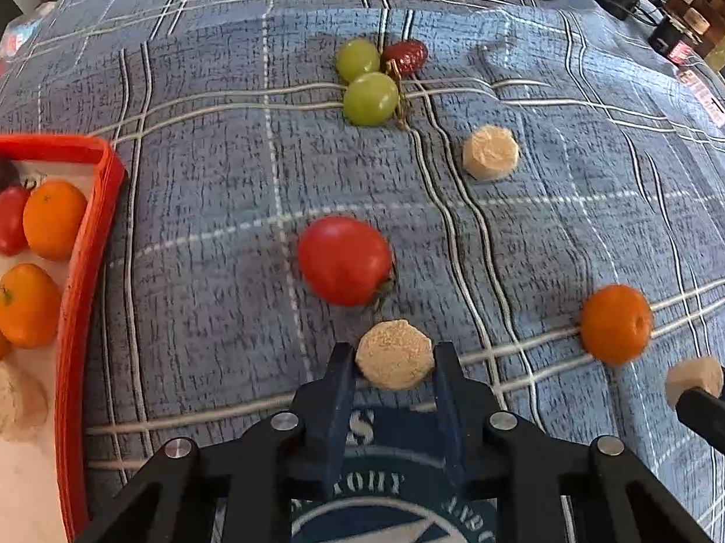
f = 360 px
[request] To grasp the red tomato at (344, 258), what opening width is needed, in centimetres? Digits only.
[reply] 3.3
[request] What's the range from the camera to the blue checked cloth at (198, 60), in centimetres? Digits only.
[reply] 16.2
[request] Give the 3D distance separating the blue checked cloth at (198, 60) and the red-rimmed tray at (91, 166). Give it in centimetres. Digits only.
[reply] 8.7
